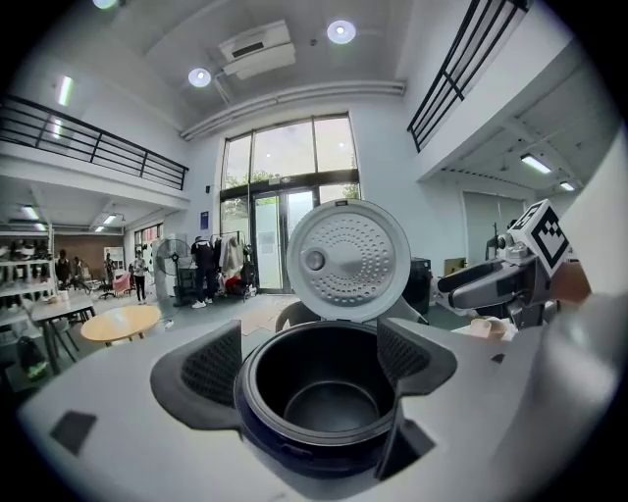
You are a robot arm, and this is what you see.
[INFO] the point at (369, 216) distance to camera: 1.0 feet
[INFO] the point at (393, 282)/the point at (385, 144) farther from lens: The point at (385, 144)
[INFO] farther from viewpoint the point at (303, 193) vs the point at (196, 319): The point at (303, 193)
